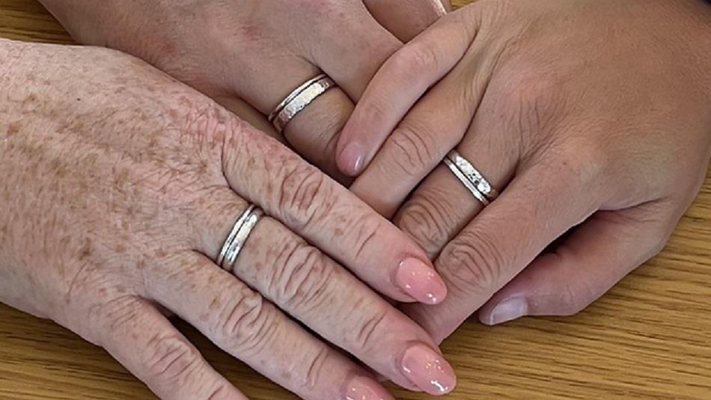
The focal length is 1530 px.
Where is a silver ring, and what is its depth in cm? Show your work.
Position in the image: (299, 100)
Edge pixels: (272, 123), (328, 77)
Span in the image = √((328 - 272)² + (123 - 77)²) = 72 px
True span ≈ 2.0 cm
Depth = focal length · true span / span in the image = 1530 · 2.0 / 72 = 42.5 cm
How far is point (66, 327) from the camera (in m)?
0.38
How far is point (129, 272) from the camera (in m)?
0.38
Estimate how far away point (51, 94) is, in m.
0.40
